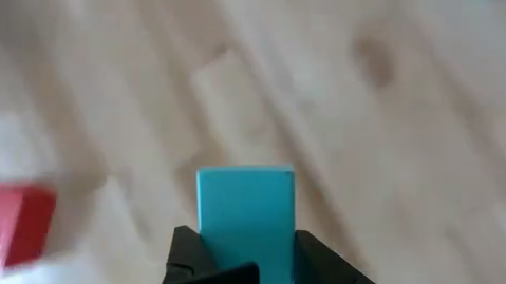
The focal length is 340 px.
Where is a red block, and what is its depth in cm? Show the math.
Position in the image: (20, 209)
Opposite edges: (9, 267), (26, 183)
Size in pixels = sqrt((26 - 9)**2 + (267 - 183)**2) = 86 px
Physical size ~ 6.2 cm
Distance = focal length * physical size / size in pixels = 340 * 6.2 / 86 = 24.5 cm
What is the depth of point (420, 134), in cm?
20.1
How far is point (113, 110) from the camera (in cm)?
24.5
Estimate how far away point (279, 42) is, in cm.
21.8
